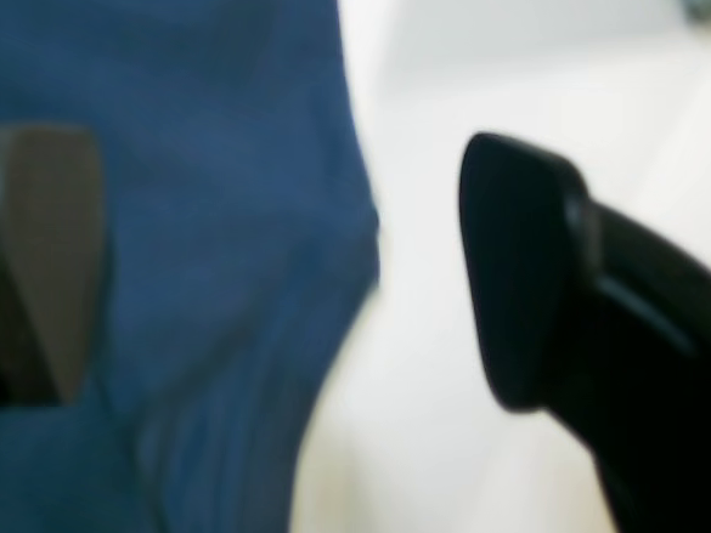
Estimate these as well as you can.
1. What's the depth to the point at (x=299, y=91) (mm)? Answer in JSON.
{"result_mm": 224}
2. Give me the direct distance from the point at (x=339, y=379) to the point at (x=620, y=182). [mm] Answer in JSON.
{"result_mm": 144}
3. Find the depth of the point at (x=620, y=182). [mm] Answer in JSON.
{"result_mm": 284}
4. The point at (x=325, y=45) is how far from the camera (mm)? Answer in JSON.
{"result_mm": 227}
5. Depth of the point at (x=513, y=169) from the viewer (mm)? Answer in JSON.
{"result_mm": 91}
